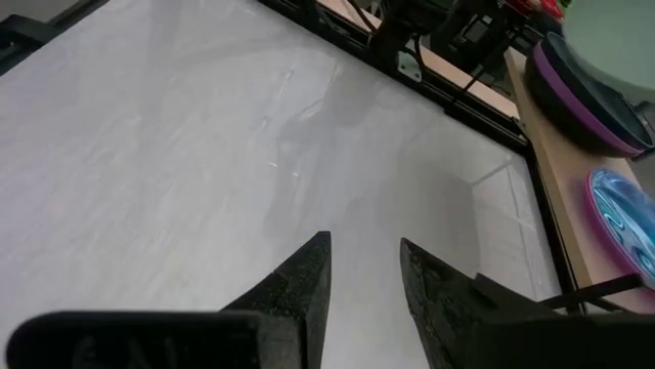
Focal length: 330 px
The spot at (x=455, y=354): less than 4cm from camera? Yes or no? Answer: No
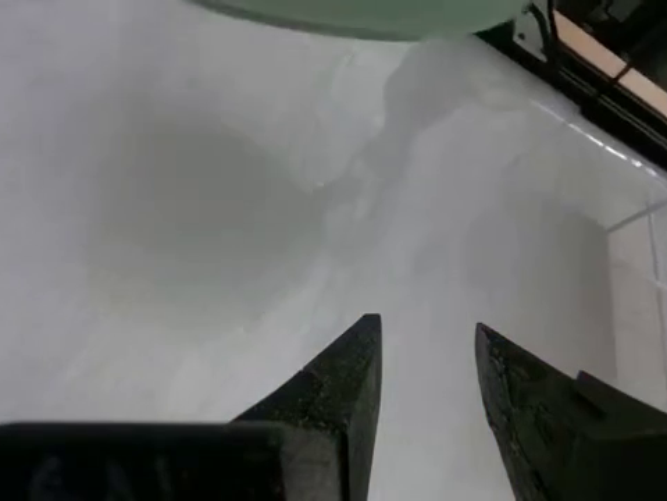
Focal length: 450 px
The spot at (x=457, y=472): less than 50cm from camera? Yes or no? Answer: Yes
